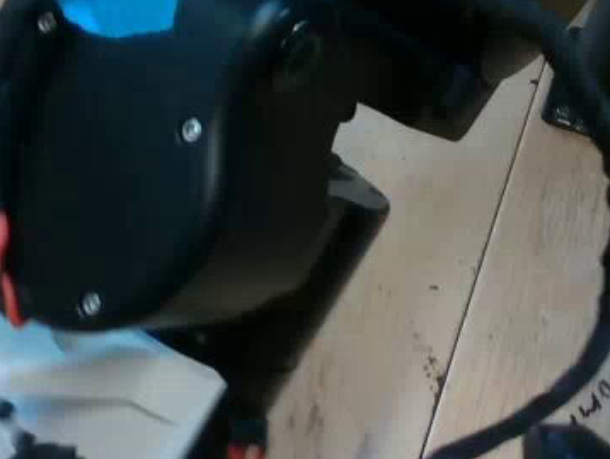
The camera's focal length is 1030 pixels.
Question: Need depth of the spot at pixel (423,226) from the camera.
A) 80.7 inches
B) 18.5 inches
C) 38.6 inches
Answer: B)

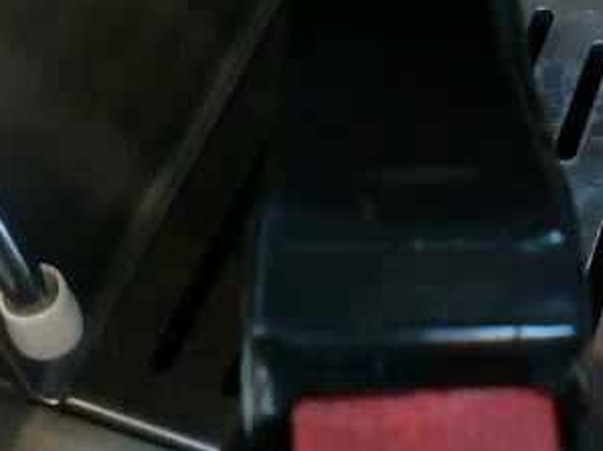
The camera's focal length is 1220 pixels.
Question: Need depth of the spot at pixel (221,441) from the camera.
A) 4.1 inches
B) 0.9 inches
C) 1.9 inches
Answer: A)

